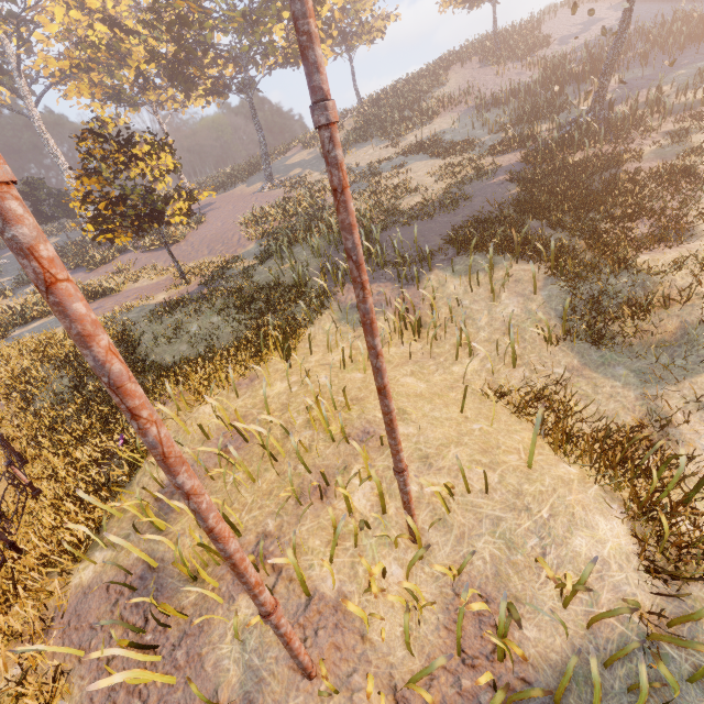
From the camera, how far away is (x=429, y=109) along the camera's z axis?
1182 inches

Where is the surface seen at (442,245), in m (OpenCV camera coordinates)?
(3.36, -3.93, 13.02)

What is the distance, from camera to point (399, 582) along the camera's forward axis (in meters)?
4.24

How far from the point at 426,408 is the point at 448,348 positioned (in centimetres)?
305

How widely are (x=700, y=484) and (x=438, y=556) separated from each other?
3859 mm

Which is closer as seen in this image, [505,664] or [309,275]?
[505,664]

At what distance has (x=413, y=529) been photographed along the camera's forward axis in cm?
478

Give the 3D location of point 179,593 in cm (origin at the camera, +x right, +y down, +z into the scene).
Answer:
(-262, 368, 536)

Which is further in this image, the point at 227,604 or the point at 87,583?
the point at 87,583

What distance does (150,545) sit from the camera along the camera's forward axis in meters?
6.25

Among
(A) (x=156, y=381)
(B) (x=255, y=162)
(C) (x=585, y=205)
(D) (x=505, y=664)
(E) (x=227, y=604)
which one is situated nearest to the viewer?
(D) (x=505, y=664)

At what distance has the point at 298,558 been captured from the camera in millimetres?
5188

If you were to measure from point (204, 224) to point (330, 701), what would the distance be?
2993 cm

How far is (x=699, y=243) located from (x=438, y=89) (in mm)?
34429

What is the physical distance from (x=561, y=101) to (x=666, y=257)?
19.9 meters

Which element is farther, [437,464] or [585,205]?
[585,205]

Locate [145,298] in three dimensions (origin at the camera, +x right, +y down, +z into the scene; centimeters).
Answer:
(-1015, -263, 1733)

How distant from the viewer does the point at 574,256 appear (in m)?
10.1

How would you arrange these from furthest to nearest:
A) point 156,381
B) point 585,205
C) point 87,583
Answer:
point 585,205, point 156,381, point 87,583

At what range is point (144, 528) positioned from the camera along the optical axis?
6586 mm

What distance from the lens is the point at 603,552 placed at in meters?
4.57

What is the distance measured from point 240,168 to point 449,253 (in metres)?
38.8

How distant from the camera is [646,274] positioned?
28.2ft
